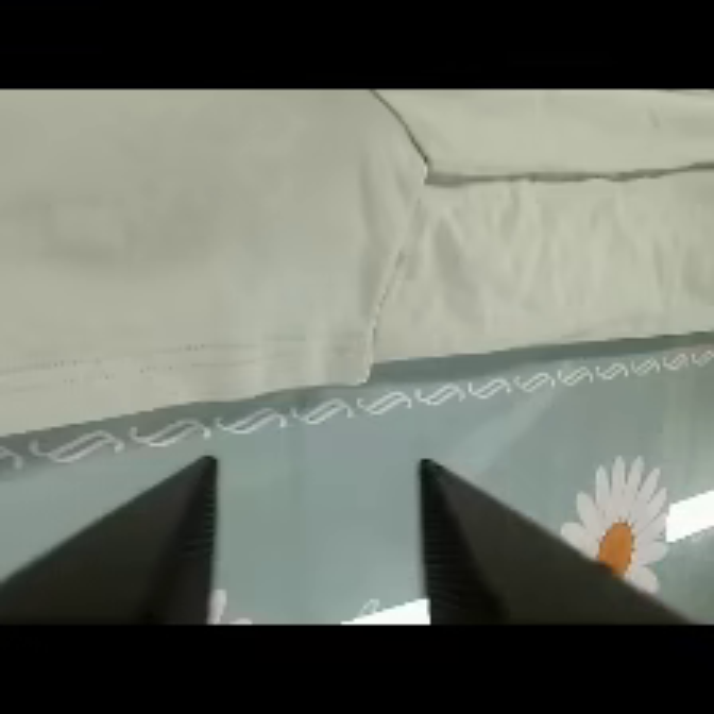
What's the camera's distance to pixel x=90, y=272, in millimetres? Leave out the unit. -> 259
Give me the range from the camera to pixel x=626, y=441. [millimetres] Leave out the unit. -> 465
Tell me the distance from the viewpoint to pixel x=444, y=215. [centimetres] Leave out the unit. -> 35.4
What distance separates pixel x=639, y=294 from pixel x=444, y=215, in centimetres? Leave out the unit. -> 16.7
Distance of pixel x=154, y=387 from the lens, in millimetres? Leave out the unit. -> 277
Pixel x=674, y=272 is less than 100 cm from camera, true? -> yes
